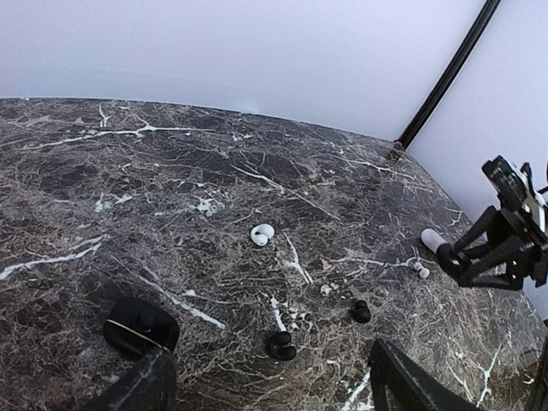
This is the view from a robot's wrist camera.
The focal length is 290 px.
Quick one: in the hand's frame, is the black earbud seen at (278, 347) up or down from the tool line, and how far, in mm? down: 111
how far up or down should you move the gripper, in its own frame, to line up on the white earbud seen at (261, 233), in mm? down: 68
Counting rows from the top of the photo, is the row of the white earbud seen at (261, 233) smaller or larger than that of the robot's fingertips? smaller
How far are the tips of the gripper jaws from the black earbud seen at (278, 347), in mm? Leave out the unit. 148
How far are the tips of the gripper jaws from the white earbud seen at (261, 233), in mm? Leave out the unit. 226
